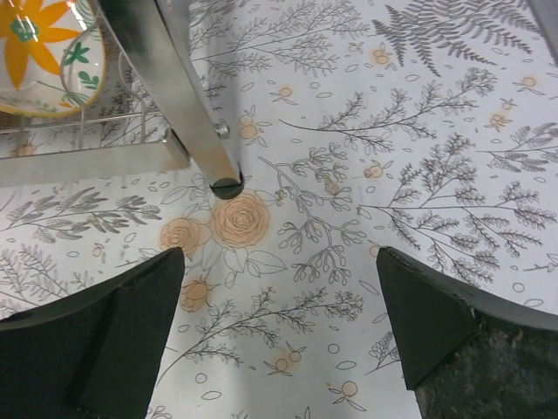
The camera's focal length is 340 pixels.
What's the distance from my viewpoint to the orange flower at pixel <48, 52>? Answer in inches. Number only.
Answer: 8.8
